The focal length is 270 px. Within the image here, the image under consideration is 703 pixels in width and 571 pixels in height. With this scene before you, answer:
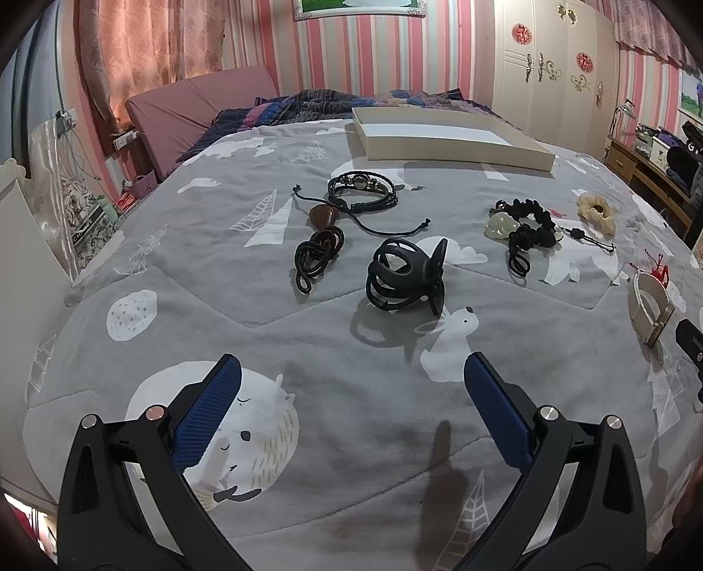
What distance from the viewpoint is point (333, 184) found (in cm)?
27.6

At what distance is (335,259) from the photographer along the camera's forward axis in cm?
20.7

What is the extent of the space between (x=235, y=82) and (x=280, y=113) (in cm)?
86.1

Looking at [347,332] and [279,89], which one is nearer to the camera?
[347,332]

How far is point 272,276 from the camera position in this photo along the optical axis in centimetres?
19.7

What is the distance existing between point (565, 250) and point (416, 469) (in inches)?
9.46

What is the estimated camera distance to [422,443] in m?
0.112

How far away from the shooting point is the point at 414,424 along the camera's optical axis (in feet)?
0.393

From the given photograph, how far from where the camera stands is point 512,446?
2.48 inches

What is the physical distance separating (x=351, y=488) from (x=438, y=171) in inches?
13.55

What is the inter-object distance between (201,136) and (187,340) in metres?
1.864

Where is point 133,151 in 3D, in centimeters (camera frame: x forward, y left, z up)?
(103.4, 123.6, 75.1)

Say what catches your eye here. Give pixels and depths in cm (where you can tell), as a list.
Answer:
- black scrunchie [528, 223]
- brown pendant [320, 243]: 20.5 cm
- pink headboard cushion [197, 109]: 134.5 cm
- black bracelet [362, 188]

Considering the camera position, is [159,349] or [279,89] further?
[279,89]

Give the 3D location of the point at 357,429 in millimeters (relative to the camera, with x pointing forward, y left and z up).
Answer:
(120, -3, -71)

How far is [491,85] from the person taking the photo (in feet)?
5.694

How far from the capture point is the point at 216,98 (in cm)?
152.2

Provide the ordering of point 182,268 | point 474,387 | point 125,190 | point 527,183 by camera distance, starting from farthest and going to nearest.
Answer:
point 125,190
point 527,183
point 182,268
point 474,387
